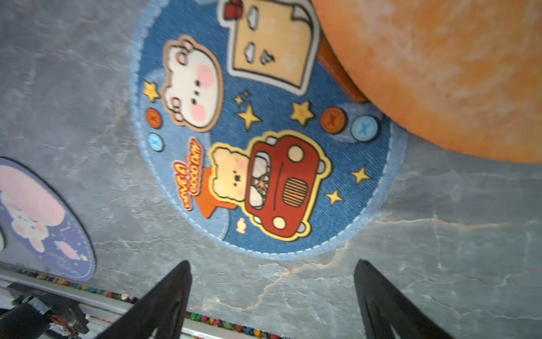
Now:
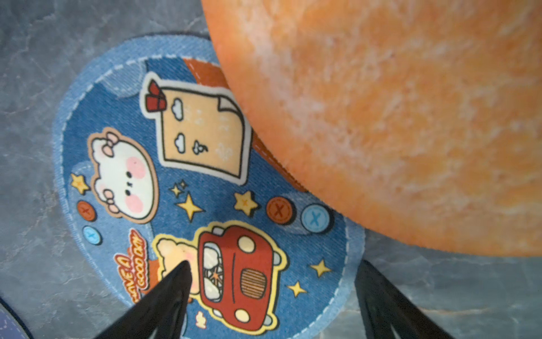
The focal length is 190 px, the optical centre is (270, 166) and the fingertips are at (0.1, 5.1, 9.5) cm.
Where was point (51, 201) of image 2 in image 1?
[120, 110]
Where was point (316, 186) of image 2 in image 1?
[372, 90]
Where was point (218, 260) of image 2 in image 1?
[266, 169]
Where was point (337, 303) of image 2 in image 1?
[368, 213]
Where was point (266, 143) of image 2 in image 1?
[333, 45]
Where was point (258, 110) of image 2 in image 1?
[331, 11]
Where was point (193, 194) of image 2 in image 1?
[254, 104]
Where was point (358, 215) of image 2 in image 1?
[406, 119]
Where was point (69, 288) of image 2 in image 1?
[127, 194]
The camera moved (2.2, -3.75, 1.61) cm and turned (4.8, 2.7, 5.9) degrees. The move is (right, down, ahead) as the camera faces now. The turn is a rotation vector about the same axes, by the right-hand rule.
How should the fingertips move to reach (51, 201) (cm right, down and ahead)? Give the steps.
Same point in image 1: (120, 110)
Lens distortion: small, but non-square pixels can throw off triangulation
Depth ≈ 12.3 cm
Right of the camera ≈ -14.3 cm
Down from the camera ≈ 2.1 cm
From the fingertips = (right, down, depth) - fingertips = (-14.3, 2.1, 12.3) - (0.1, 5.1, 9.5) = (-14.4, -3.0, 2.8) cm
Would closing now pinch that exact spot? no
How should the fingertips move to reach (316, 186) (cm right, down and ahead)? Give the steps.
Same point in image 1: (372, 90)
Lens distortion: small, but non-square pixels can throw off triangulation
Depth ≈ 7.8 cm
Right of the camera = (x - centre x) * depth / focal length = (316 - 270) * 7.8 / 190 = 1.9 cm
Down from the camera = (y - centre y) * depth / focal length = (186 - 166) * 7.8 / 190 = 0.8 cm
From the fingertips = (right, down, depth) - fingertips = (1.9, 0.8, 7.8) - (0.1, 5.1, 9.5) = (1.8, -4.3, -1.7) cm
Would closing now pinch that exact spot? no
